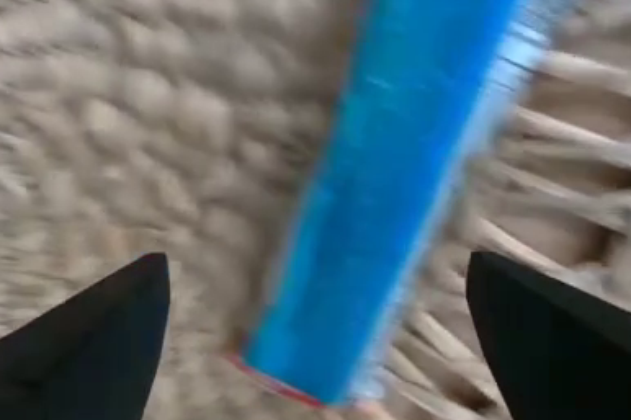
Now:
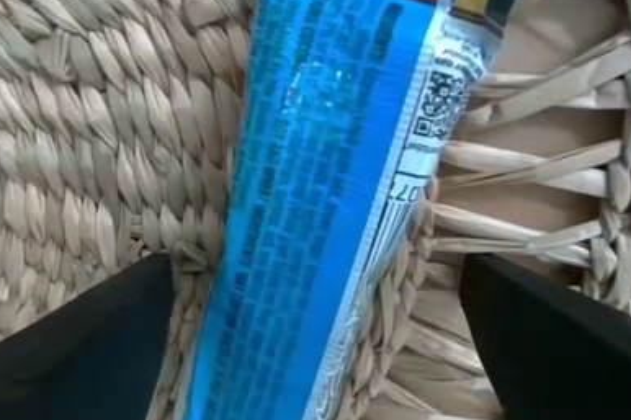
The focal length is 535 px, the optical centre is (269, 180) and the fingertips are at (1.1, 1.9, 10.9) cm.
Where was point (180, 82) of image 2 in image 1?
out of view
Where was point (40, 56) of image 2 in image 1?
out of view
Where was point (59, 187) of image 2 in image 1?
[181, 75]
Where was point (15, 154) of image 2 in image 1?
[147, 43]
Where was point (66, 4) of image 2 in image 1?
out of view
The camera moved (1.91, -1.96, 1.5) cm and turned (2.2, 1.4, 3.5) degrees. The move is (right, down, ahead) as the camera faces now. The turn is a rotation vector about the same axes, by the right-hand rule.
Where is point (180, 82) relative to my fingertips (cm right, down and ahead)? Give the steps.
Same point in image 1: out of view, so can't triangulate
Depth ≈ 10.0 cm
Right of the camera = (x − centre x) × depth / focal length = (180 − 269) × 10.0 / 535 = -1.7 cm
Down from the camera = (y − centre y) × depth / focal length = (82 − 180) × 10.0 / 535 = -1.8 cm
Offset = (right, down, depth) − fingertips = (-1.7, -1.8, 10.0) − (1.1, 1.9, 10.9) = (-2.8, -3.7, -0.9) cm
Would the fingertips close on that exact spot? no
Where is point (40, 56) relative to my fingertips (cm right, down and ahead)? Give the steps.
Same point in image 1: out of view, so can't triangulate
Depth ≈ 10.1 cm
Right of the camera = (x − centre x) × depth / focal length = (40 − 269) × 10.1 / 535 = -4.3 cm
Down from the camera = (y − centre y) × depth / focal length = (56 − 180) × 10.1 / 535 = -2.3 cm
Offset = (right, down, depth) − fingertips = (-4.3, -2.3, 10.1) − (1.1, 1.9, 10.9) = (-5.4, -4.2, -0.8) cm
Would the fingertips close on that exact spot? no
